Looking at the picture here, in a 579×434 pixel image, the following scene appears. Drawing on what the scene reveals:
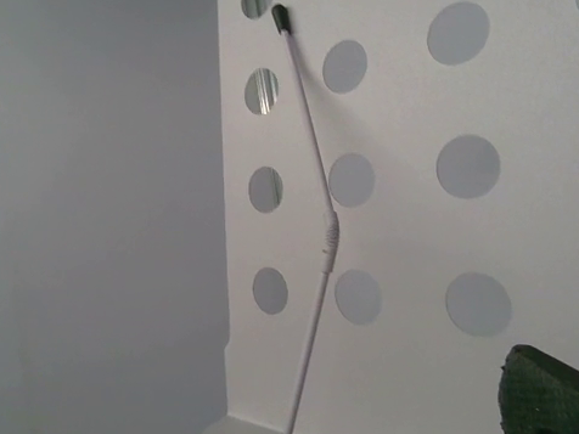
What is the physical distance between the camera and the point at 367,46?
192 mm

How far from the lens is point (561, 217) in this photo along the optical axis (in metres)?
0.15

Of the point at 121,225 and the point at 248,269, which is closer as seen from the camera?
the point at 248,269

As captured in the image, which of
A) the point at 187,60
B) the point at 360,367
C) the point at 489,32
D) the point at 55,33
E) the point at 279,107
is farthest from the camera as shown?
the point at 187,60

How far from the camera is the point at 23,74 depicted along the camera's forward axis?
2.178ft

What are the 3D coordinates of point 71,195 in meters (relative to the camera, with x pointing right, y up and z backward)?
(-0.302, 0.030, -0.693)

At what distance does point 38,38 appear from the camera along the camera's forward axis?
26.59 inches

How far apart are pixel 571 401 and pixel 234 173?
17.7 centimetres

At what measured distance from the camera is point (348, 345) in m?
0.20

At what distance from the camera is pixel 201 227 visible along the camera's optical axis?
800 millimetres

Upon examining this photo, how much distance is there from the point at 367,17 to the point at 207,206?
638 mm

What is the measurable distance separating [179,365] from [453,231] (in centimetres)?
67.3

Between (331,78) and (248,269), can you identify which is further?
(248,269)

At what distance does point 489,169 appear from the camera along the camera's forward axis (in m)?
0.17

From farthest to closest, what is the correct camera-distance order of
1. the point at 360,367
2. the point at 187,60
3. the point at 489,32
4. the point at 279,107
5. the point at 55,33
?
the point at 187,60
the point at 55,33
the point at 279,107
the point at 360,367
the point at 489,32

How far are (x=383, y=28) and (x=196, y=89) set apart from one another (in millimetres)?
656

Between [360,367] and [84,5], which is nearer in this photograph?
[360,367]

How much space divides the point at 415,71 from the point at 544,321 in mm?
88

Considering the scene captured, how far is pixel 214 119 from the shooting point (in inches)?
32.32

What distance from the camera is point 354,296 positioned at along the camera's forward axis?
0.646 ft

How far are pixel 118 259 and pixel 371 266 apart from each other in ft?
1.97

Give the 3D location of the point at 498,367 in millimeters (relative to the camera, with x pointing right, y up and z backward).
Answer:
(62, -45, -165)

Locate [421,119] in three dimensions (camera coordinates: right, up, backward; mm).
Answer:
(44, 33, -180)
